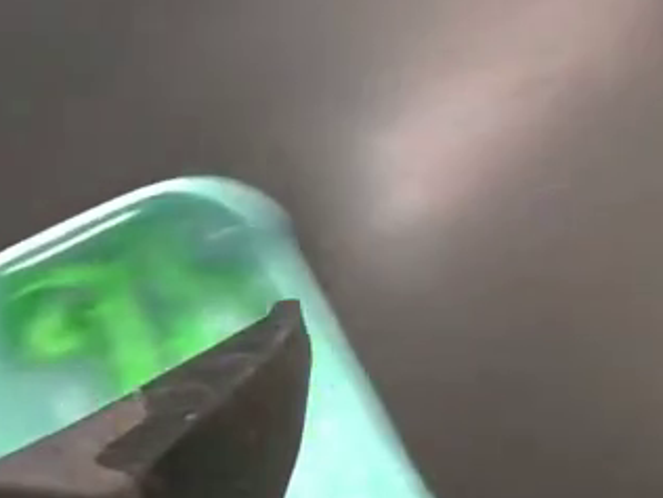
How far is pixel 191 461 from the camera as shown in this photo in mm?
70

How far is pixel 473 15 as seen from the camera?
0.25m

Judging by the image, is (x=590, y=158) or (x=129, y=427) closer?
(x=129, y=427)

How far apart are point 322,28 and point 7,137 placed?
10.9 cm

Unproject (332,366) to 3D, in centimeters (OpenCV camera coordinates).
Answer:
(0.1, 4.3, 25.7)

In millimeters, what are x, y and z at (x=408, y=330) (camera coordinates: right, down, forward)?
(30, 31, 260)

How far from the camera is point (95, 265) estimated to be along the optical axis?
228 millimetres

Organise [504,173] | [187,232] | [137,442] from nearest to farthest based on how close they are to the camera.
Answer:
[137,442] < [187,232] < [504,173]

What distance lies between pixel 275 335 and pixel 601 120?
0.21 m

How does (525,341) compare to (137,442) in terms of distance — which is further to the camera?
(525,341)

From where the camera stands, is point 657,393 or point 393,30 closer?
point 393,30

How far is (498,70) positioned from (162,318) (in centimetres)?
15.0

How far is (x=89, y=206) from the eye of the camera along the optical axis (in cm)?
24.2

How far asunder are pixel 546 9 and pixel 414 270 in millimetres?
114

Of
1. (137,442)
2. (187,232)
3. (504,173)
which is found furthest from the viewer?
(504,173)

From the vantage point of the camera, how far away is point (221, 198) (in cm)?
21.5

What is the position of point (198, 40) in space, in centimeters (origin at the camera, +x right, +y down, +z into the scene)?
(-4.5, -7.1, 23.9)

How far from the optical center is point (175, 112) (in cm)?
24.1

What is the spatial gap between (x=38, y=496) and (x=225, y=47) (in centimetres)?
20.9

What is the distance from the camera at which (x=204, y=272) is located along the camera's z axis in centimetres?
23.5

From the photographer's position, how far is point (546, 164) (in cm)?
25.9

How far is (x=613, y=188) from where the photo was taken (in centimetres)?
26.4

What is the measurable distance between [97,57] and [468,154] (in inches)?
5.24
